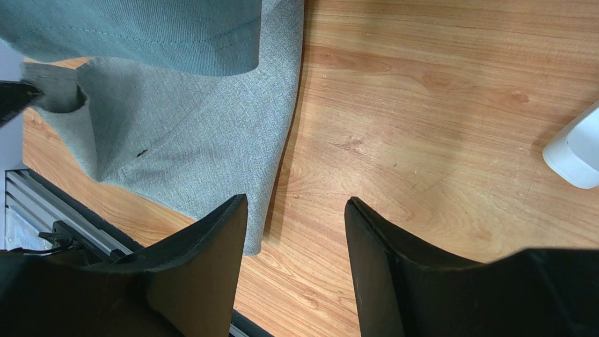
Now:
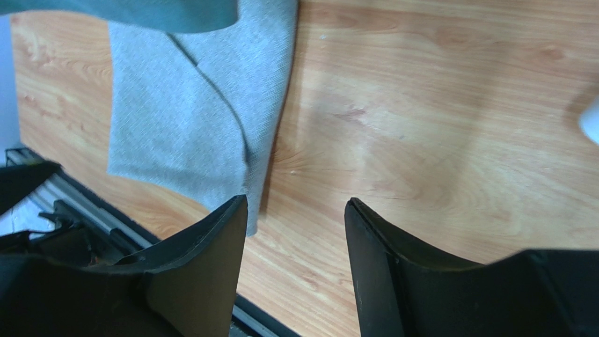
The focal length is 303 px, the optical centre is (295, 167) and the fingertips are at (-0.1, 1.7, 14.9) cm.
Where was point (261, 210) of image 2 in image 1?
[265, 231]
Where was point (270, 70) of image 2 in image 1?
[277, 104]
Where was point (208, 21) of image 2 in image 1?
[234, 67]
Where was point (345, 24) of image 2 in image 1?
[344, 65]
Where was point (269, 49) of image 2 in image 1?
[276, 85]
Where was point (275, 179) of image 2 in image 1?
[279, 202]
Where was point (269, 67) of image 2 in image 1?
[276, 101]
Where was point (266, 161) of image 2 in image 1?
[271, 185]
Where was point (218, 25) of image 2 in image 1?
[242, 70]
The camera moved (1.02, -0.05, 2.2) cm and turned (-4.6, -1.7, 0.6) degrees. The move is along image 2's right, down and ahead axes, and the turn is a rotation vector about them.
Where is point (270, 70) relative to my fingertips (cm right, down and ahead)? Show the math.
Match in image 1: (277, 104)
Lens distortion: small
With the camera's turn undone = (277, 104) rotated by (4.6, 1.7, -0.6) degrees = (285, 78)
Disparity in x = 285 - 270 = 15 px
Pixels from centre = 285 - 295 = -10 px
Depth = (focal length × move right - pixels from centre × move ahead) / disparity = (303 × 1.02 - (-10) × 2.2) / 15 = (309.06 - (-22)) / 15 = 331.06 / 15 = 22.1 cm
Right of the camera = (x - centre x) × depth / focal length = (270 - 295) × 22.1 / 303 = -1.8 cm
Down from the camera = (y - centre y) × depth / focal length = (70 - 167) × 22.1 / 303 = -7.1 cm
Offset = (right, down, depth) - fingertips = (-1.8, -7.1, 22.1) - (-0.1, 1.7, 14.9) = (-1.7, -8.8, 7.2) cm
Between the fingers? no
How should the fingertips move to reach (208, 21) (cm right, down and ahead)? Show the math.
Match in image 1: (234, 67)
Lens distortion: small
With the camera's turn undone = (234, 67) rotated by (4.6, 1.7, -0.6) degrees = (240, 41)
Disparity in x = 240 - 208 = 32 px
Pixels from centre = 240 - 295 = -55 px
Depth = (focal length × move right - pixels from centre × move ahead) / disparity = (303 × 1.02 - (-55) × 2.2) / 32 = (309.06 - (-121)) / 32 = 430.06 / 32 = 13.4 cm
Right of the camera = (x - centre x) × depth / focal length = (208 - 295) × 13.4 / 303 = -3.8 cm
Down from the camera = (y - centre y) × depth / focal length = (21 - 167) × 13.4 / 303 = -6.5 cm
Offset = (right, down, depth) - fingertips = (-3.8, -6.5, 13.4) - (-0.1, 1.7, 14.9) = (-3.7, -8.2, -1.5) cm
Between the fingers? no
